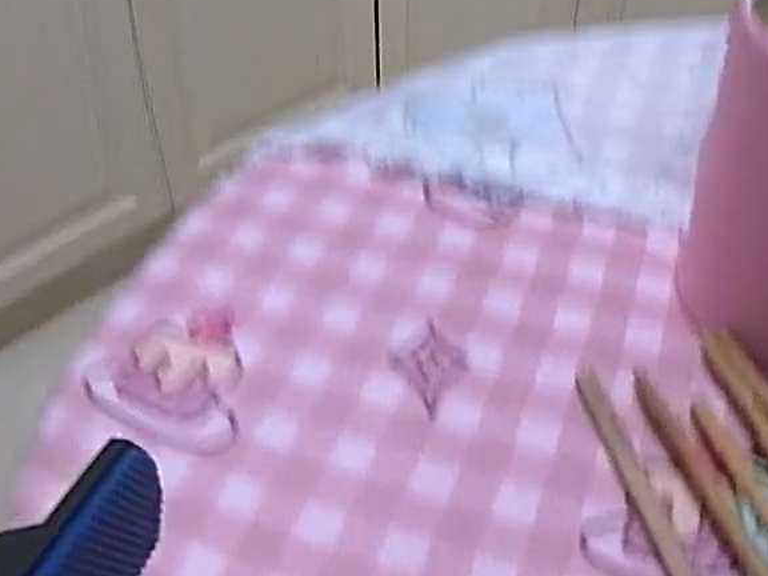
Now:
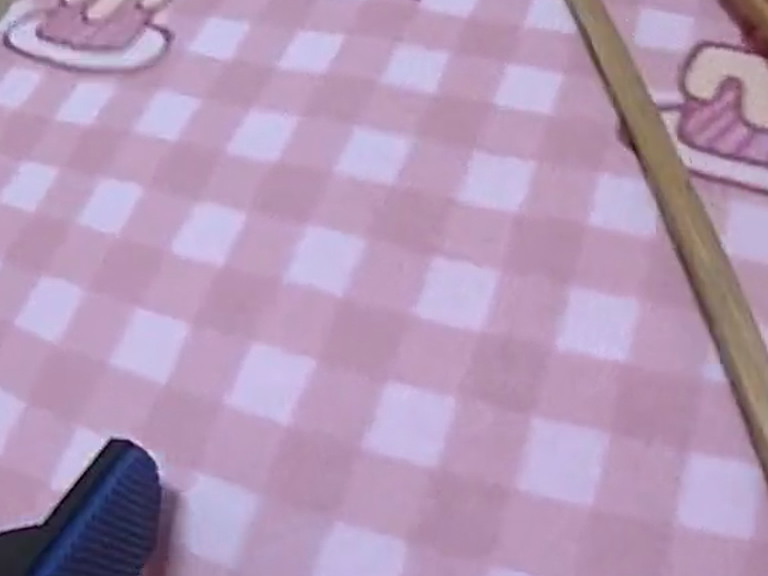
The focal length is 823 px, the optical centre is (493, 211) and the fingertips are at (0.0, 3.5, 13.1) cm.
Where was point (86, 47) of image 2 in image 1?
[160, 410]
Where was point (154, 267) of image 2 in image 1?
out of view
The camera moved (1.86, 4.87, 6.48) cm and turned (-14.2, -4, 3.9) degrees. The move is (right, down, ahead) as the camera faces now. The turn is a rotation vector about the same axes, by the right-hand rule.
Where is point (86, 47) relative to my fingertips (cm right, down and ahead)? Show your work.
Match in image 1: (160, 410)
Lens distortion: too large to triangulate
Depth ≈ 18.2 cm
Right of the camera ≈ -10.0 cm
Down from the camera ≈ -4.0 cm
Offset = (right, down, depth) - fingertips = (-10.0, -4.0, 18.2) - (0.0, 3.5, 13.1) = (-10.0, -7.5, 5.1) cm
Would closing now pinch that exact spot? no
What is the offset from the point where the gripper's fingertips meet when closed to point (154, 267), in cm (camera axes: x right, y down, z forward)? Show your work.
Match in image 1: out of view, so can't triangulate
Depth ≈ 14.3 cm
Right of the camera ≈ -6.3 cm
Down from the camera ≈ 1.0 cm
Offset = (right, down, depth) - fingertips = (-6.3, 1.0, 14.3) - (0.0, 3.5, 13.1) = (-6.3, -2.5, 1.2) cm
Would closing now pinch that exact spot? no
